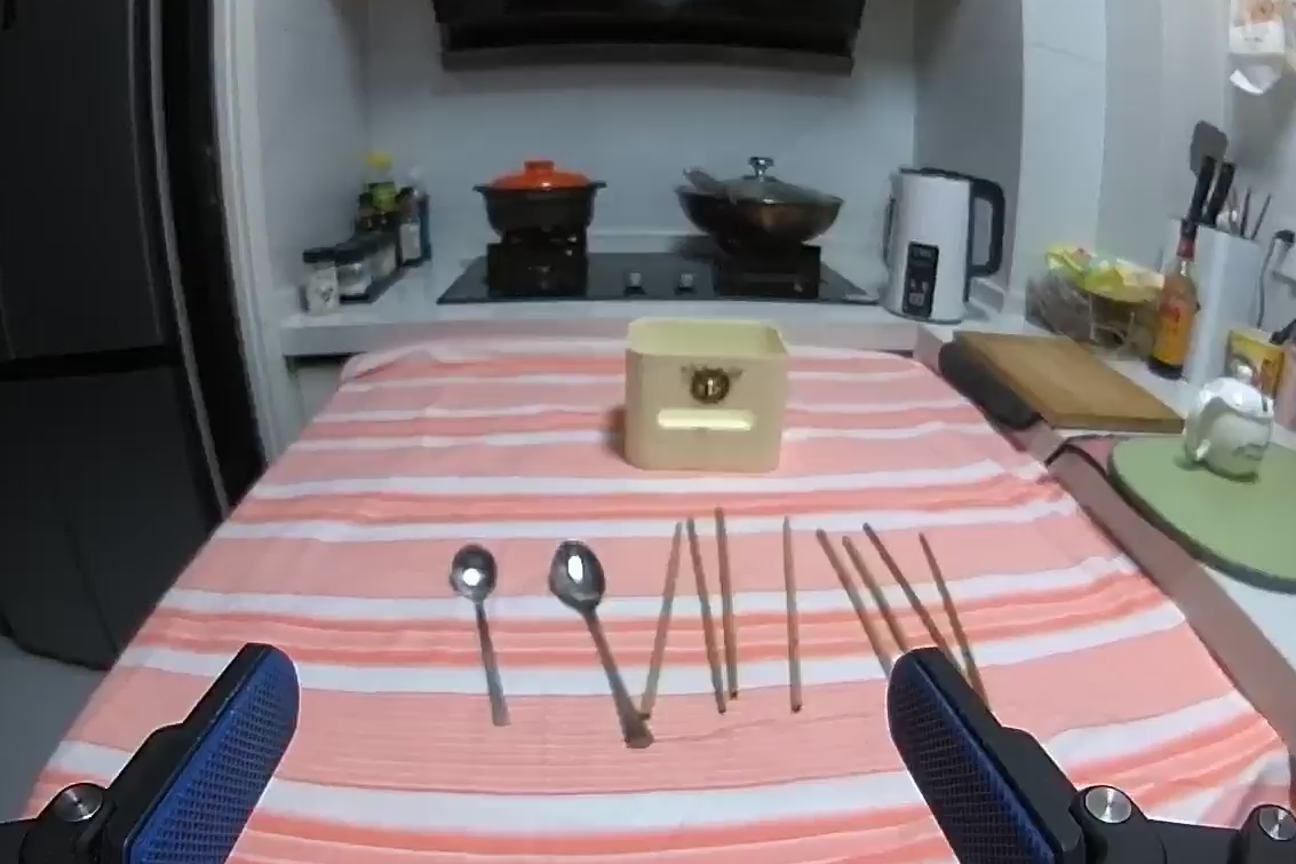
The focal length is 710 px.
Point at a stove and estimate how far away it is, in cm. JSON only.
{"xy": [515, 269], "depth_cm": 125.7}
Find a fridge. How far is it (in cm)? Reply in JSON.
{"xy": [32, 212], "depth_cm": 92.3}
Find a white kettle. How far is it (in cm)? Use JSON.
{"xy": [928, 243], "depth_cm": 98.7}
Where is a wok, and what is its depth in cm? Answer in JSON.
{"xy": [756, 212], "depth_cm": 115.7}
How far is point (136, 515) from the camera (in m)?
1.158
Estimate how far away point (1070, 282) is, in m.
0.963
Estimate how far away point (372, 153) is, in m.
1.481
